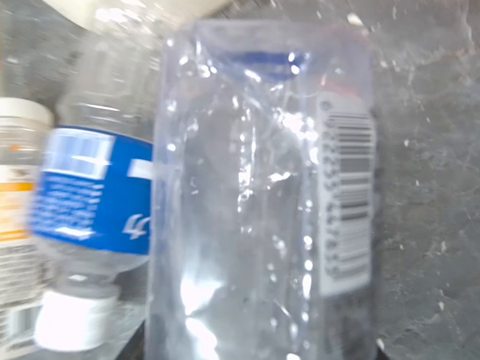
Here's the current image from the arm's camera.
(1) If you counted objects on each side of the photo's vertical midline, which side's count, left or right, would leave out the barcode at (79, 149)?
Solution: right
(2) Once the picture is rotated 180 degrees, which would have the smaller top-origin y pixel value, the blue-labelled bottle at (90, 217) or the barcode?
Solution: the blue-labelled bottle
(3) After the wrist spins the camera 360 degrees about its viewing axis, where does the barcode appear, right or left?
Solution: left
